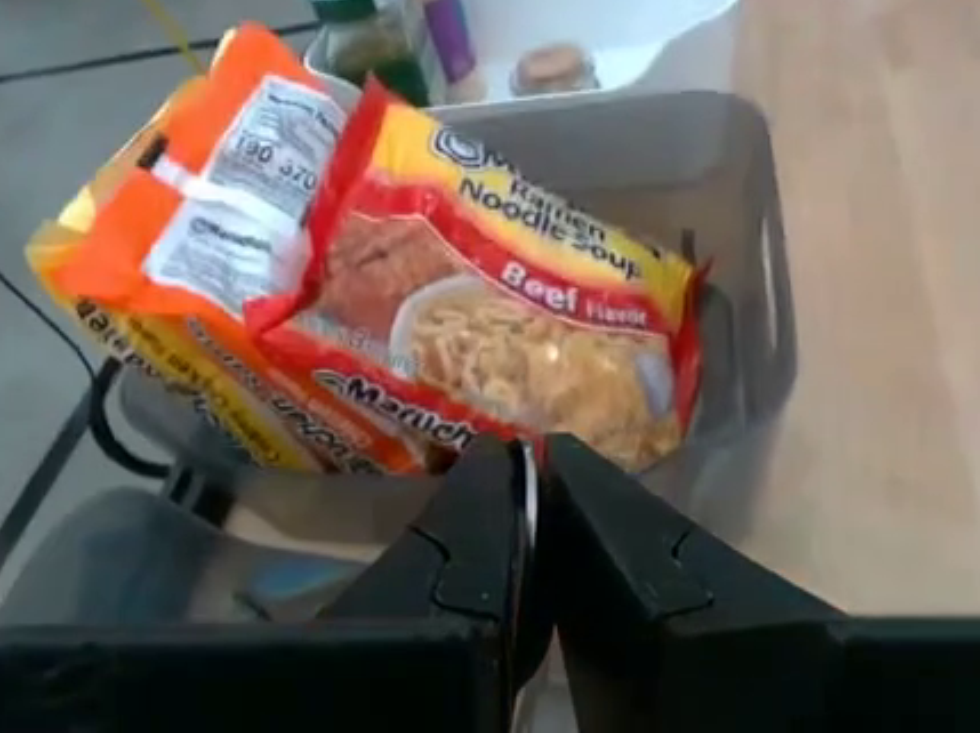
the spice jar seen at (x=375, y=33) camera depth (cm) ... 32.3
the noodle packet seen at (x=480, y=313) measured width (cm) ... 13.4
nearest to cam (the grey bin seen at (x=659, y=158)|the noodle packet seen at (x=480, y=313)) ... noodle packet
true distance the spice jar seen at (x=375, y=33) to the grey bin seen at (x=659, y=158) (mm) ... 142
